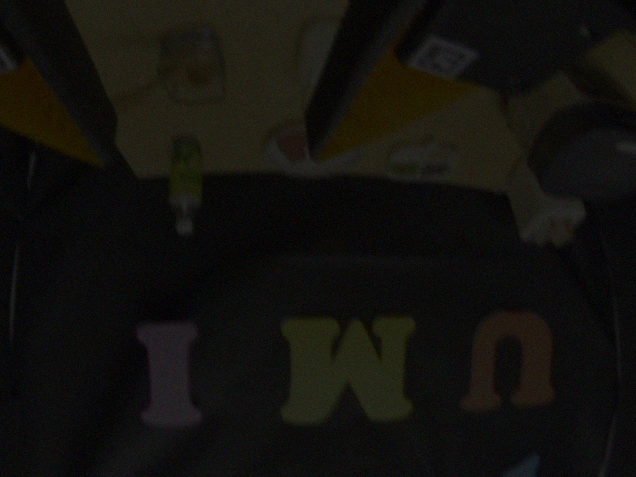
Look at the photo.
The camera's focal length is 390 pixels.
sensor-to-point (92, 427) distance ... 74.6 centimetres.
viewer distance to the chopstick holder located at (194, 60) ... 40.7 centimetres.
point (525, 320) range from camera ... 95.8 centimetres.
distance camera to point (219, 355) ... 87.1 centimetres.
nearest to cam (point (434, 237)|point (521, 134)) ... Point (521, 134).
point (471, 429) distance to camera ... 87.6 centimetres.
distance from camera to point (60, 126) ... 10.4 centimetres.
